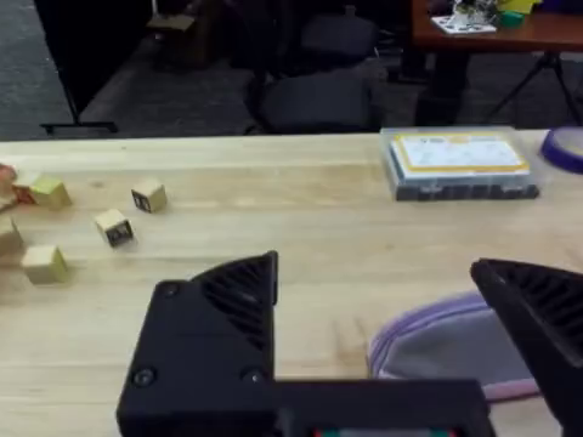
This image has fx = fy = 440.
What's the 3D distance the spot at 168,148 to the spot at 547,117? Roughly is fine. Use a full sentence.
Answer:
distance from the spot at 168,148 to the spot at 547,117 is roughly 224 centimetres
Which is the more faraway one, the spot at 174,75 or the spot at 310,120? Use a full sentence.
Answer:
Of the spot at 174,75 and the spot at 310,120, the one sitting further away is the spot at 174,75.
Along the viewing direction, how far away is the spot at 35,90? Roughly is fine. Use a full sentence.
Answer:
In this image, the depth of the spot at 35,90 is roughly 266 centimetres.
Tell me the distance between the camera and the spot at 395,240. Roughly is fine. Use a full sentence.
Answer:
The spot at 395,240 is at a depth of 53 centimetres.
What's the z-distance of the spot at 168,148 from the camera? Roughly is fine. Use a full sentence.
Answer:
The range from the camera to the spot at 168,148 is 67 centimetres.
